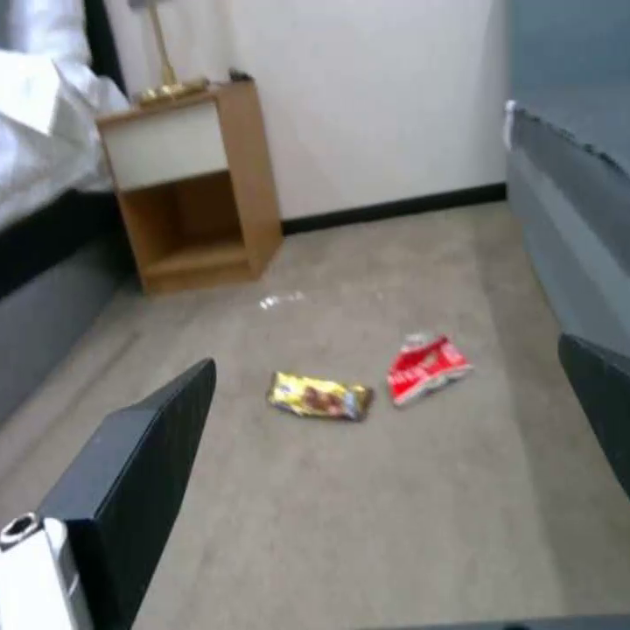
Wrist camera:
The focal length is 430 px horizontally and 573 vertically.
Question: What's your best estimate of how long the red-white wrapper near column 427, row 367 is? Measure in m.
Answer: 0.151

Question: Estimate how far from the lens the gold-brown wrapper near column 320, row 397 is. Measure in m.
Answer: 0.816

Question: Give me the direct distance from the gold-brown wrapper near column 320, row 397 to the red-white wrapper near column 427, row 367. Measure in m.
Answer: 0.204

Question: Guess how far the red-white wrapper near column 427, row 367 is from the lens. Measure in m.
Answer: 0.807

